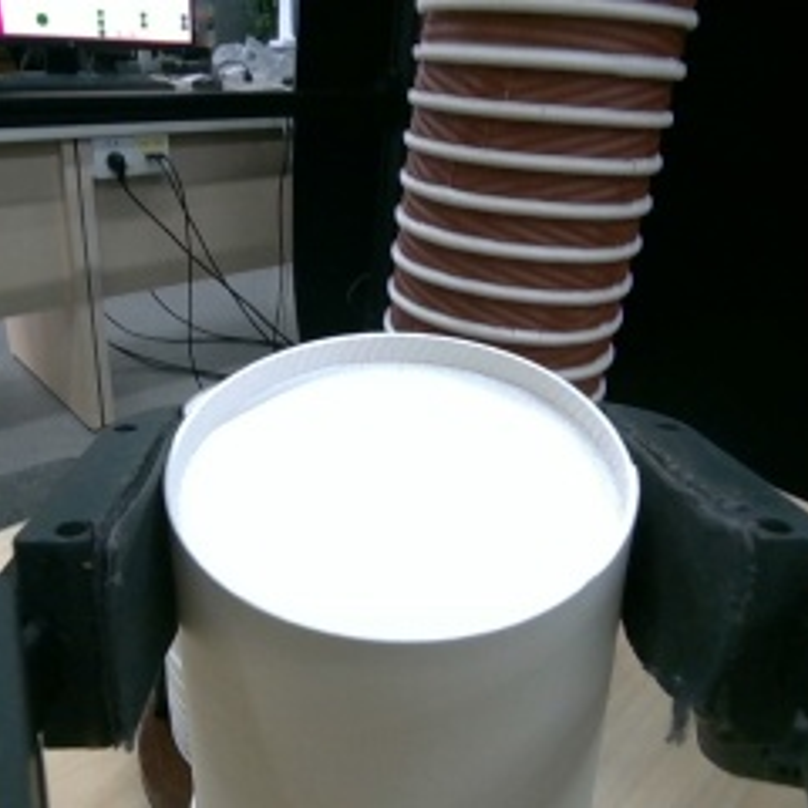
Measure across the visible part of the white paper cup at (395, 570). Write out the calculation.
Physical span ~ 4.8 cm
Edge pixels: (176, 570), (621, 570)
Apparent span = 621 - 176 = 445 px
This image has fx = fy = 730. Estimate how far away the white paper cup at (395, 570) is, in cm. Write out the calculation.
Distance = focal length * physical span / apparent span = 730 * 4.8 / 445 = 7.9 cm
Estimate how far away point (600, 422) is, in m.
0.091
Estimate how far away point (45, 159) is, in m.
1.435
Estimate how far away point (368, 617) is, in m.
0.074
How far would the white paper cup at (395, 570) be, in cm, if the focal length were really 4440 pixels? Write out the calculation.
Distance = focal length * physical span / apparent span = 4440 * 4.8 / 445 = 47.9 cm
